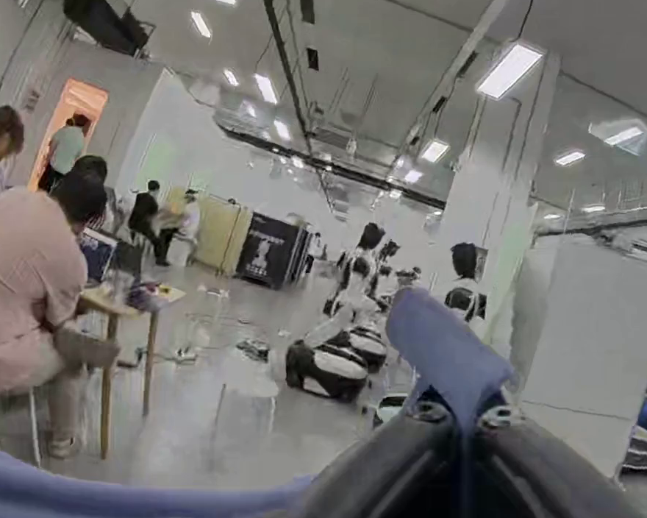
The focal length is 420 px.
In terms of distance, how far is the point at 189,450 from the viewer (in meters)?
2.231

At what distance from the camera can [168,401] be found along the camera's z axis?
8.970 ft

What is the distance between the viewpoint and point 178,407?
2687mm

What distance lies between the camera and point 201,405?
282.0 centimetres

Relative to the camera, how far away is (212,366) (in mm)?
3580

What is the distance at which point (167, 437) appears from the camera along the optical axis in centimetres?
229.5

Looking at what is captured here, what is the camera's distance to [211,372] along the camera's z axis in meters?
3.442
